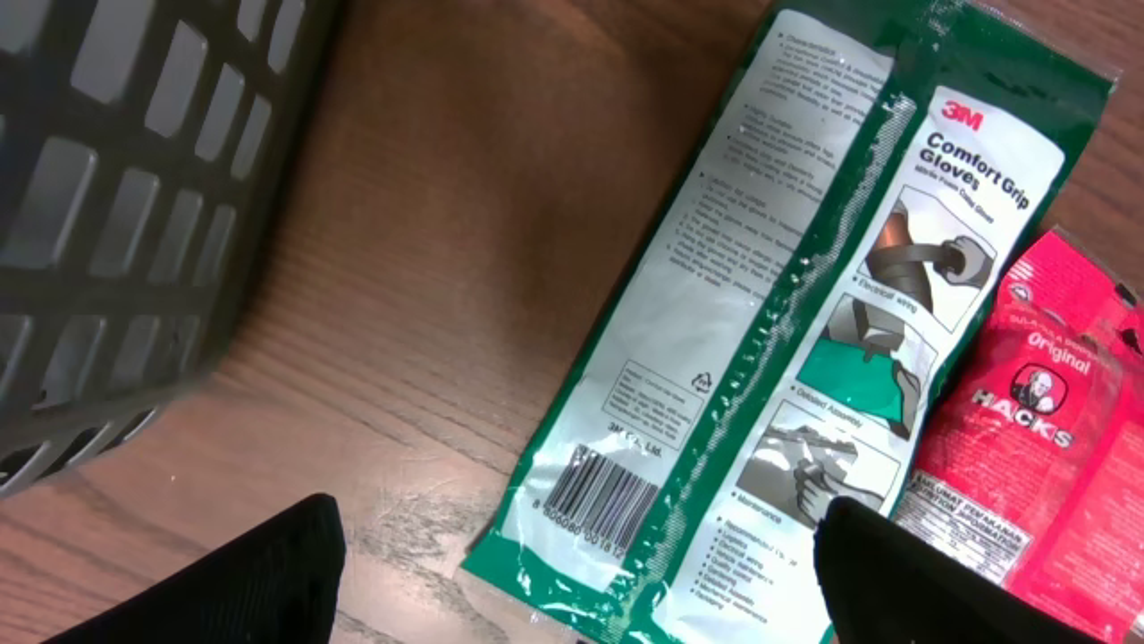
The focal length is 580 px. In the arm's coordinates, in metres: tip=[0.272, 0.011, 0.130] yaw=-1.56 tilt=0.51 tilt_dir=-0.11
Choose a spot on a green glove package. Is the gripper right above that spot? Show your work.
Green glove package: at (883, 161)
Going straight down, the gripper lands at: (545, 431)
Offset right in the picture ≈ 0.128 m
Offset up in the picture ≈ 0.105 m
Picture right, in the arm's axes = (cos(yaw), sin(yaw)) = (cos(-1.56), sin(-1.56)) = (0.011, -1.000)
Picture up, in the arm's axes = (-sin(yaw), cos(yaw)) = (1.000, 0.011)
Move = offset right × picture right + offset up × picture up = 0.128 × (0.011, -1.000) + 0.105 × (1.000, 0.011) = (0.106, -0.127) m
Target = tip + move = (0.272, 0.011) + (0.106, -0.127) = (0.378, -0.116) m
Distance to move = √(0.106² + (-0.127)²) = 0.165 m
Lined up (within 0.02 m)? 0.165 ≥ 0.02, so no
